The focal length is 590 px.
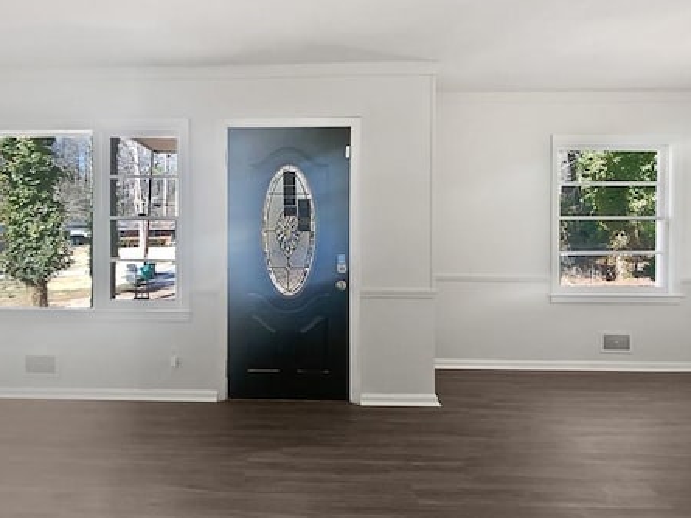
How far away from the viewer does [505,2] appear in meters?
3.19

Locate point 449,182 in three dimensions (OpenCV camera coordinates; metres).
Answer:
(0.95, -0.71, 5.56)

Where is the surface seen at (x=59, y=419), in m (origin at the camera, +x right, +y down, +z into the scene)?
(-1.97, 1.11, 3.91)

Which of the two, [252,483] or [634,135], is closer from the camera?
[252,483]

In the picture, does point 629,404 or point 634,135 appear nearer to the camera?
point 629,404

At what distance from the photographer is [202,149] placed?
14.5 feet

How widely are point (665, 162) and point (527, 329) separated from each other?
201 centimetres

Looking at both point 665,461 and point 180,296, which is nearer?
point 665,461

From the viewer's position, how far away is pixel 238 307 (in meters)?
4.50

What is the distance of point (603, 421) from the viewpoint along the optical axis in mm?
4213

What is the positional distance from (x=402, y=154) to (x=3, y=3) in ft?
8.96

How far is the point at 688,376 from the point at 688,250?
1139 mm

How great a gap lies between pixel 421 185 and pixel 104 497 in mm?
2945

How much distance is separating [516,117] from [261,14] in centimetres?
310

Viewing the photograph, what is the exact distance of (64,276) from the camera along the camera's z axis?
15.1ft

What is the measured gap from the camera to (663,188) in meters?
5.74

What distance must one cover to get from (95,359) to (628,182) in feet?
16.3

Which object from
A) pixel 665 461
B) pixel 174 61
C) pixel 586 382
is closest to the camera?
pixel 665 461

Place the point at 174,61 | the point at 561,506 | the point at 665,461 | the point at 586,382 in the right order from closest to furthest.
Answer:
the point at 561,506 → the point at 665,461 → the point at 174,61 → the point at 586,382

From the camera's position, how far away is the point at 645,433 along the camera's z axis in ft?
13.1

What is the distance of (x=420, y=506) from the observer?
2.85 m

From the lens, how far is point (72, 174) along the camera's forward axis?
15.0 feet

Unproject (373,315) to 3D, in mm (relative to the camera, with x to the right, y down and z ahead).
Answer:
(202, 426, 4474)
